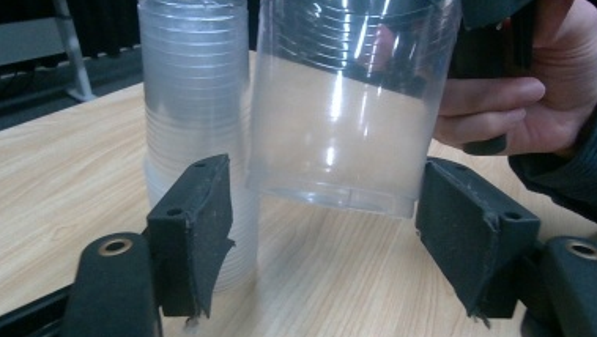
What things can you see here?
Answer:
Clear plastic cups, a table, black gripper jaws, a hand
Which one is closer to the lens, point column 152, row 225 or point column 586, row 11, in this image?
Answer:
Point column 152, row 225
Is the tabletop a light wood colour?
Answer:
Yes, the tabletop is a light wood colour.
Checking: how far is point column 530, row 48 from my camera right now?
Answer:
Approx. 0.136 metres
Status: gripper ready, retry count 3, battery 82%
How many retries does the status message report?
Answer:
3 retries
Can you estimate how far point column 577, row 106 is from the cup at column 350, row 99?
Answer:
Approx. 0.178 metres
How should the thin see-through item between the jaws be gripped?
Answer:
Gently, so it doesn't get crushed
